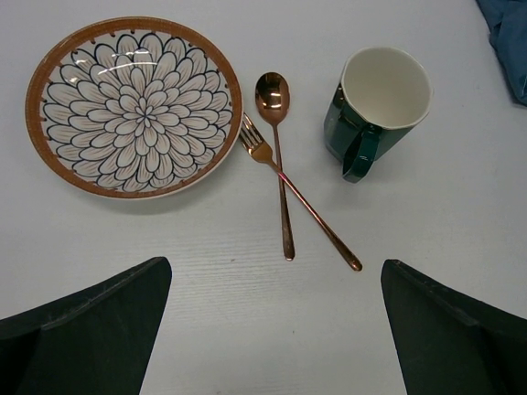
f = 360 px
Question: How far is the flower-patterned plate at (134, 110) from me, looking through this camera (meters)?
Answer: About 0.383 meters.

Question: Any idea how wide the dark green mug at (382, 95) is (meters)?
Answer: About 0.072 meters.

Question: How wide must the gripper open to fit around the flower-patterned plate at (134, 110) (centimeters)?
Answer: About 20.3 centimeters.

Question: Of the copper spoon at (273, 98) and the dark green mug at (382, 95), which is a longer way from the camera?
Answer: The copper spoon.

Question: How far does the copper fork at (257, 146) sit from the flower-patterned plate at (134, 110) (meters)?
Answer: About 0.138 meters.

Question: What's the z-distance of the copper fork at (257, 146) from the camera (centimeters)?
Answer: About 39.0 centimeters.

